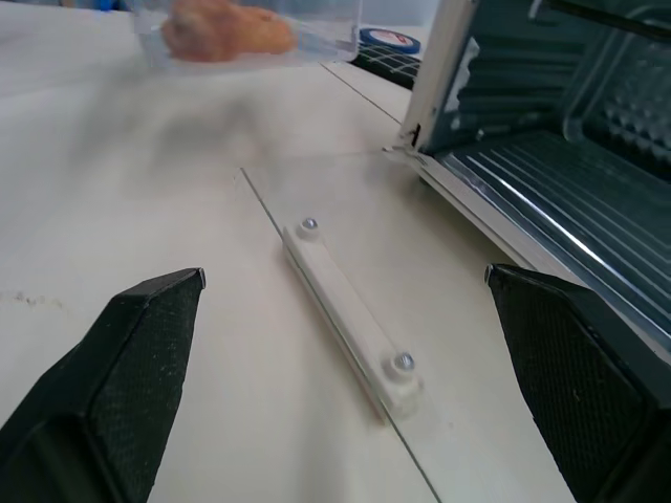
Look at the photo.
measured depth of the spot at pixel (598, 212): 30.8 cm
the spot at pixel (639, 195) z-depth: 34.2 cm
measured depth of the spot at pixel (412, 479): 16.9 cm
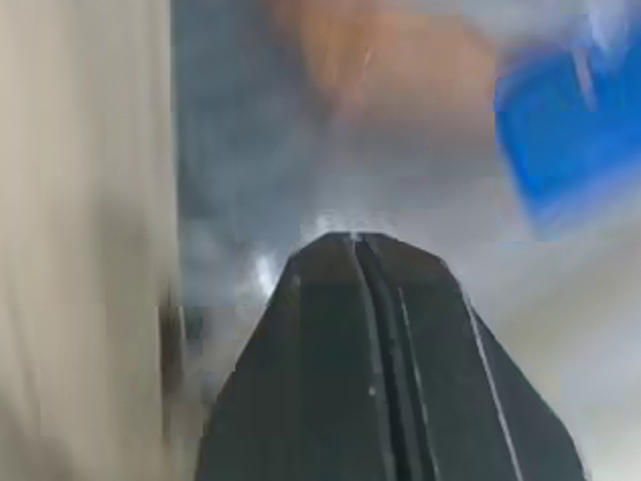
measured depth of the spot at pixel (390, 252): 8.1 cm
the spot at pixel (289, 297) z-depth: 7.4 cm
measured depth of the spot at pixel (382, 307): 7.3 cm
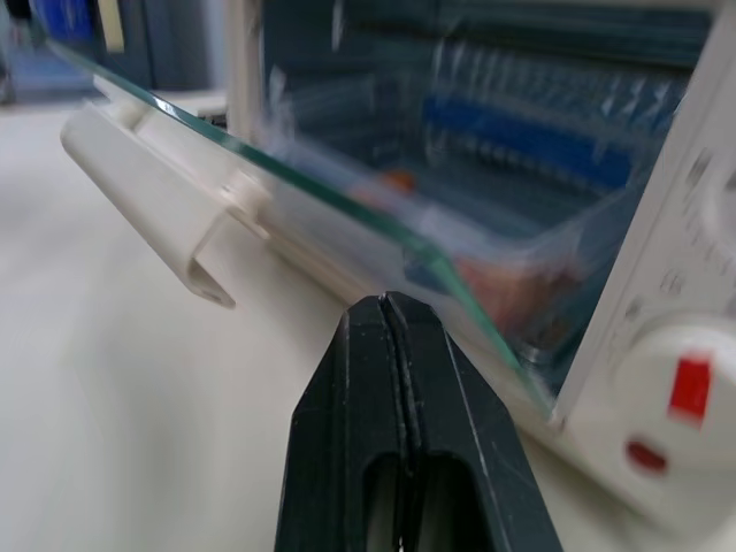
measured depth of the spot at pixel (725, 396): 11.8 cm
the spot at pixel (400, 152) z-depth: 36.7 cm
measured depth of the spot at pixel (712, 323): 11.9 cm
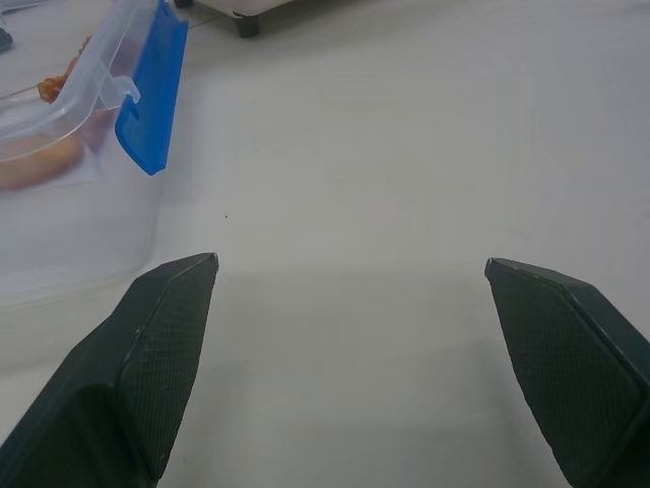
measured depth of the spot at pixel (395, 334): 11.4 cm
the spot at pixel (589, 307) z-depth: 6.8 cm
measured depth of the spot at pixel (253, 465): 9.5 cm
